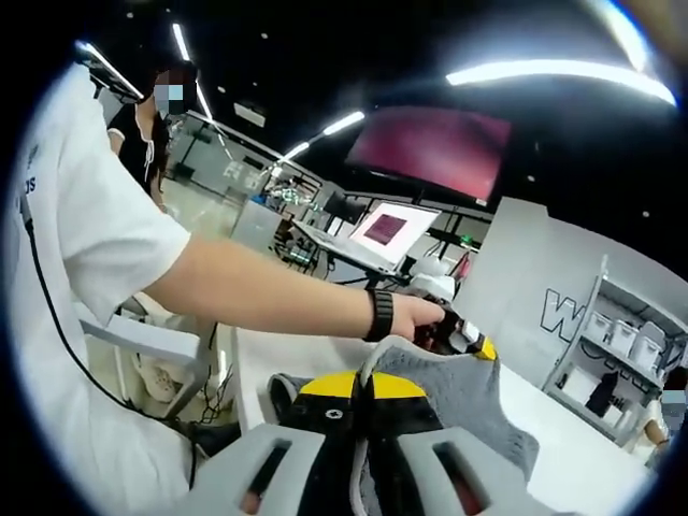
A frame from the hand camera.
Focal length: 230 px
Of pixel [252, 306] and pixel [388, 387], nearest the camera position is pixel [388, 387].
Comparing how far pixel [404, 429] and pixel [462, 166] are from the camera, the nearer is pixel [404, 429].
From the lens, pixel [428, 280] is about 321 millimeters away.
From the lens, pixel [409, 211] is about 756 millimeters away.
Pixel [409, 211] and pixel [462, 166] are 248 millimeters apart.
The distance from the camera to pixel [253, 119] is 3968 millimeters.
